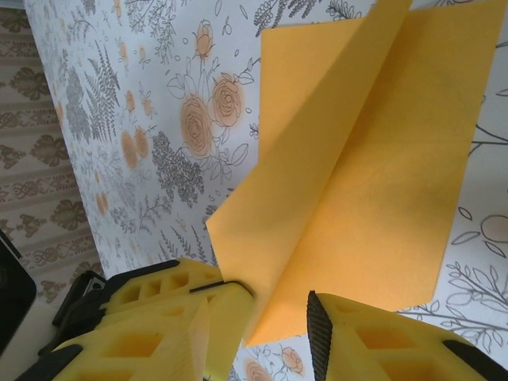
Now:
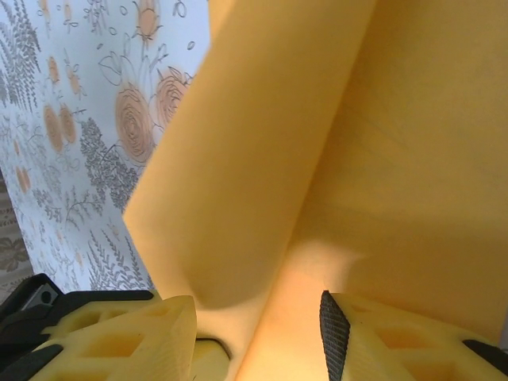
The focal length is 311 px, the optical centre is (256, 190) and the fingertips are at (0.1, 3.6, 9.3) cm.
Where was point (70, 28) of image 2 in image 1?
[144, 64]
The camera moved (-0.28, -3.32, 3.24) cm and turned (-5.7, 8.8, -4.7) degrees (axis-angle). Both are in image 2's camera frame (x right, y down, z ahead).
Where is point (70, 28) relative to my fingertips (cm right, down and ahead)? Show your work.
In image 1: (144, 64)
Lens distortion: small, but the point shifts too little to triangulate reliably
Depth ≈ 18.8 cm
Right of the camera ≈ -11.4 cm
Down from the camera ≈ -9.9 cm
Offset = (right, down, depth) − fingertips = (-11.4, -9.9, 18.8) − (0.1, 3.6, 9.3) = (-11.5, -13.5, 9.5) cm
Would the fingertips close on that exact spot? no
